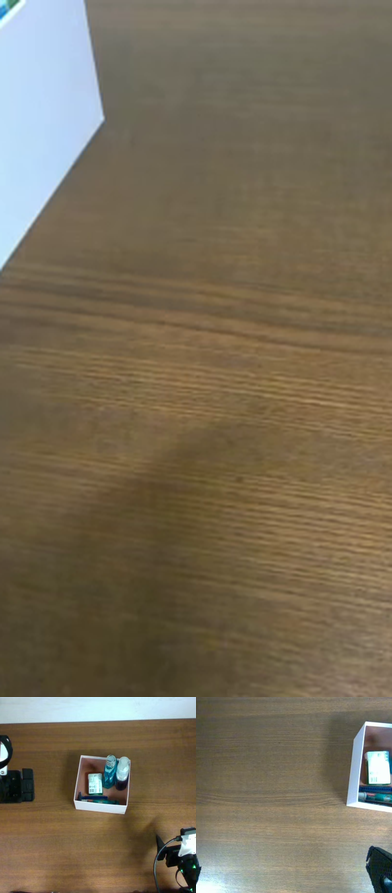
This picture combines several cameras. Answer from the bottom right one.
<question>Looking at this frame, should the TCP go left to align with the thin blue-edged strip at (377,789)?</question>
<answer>nope</answer>
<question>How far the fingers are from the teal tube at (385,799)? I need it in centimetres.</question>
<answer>43.2</answer>
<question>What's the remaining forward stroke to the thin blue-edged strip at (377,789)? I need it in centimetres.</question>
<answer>35.3</answer>
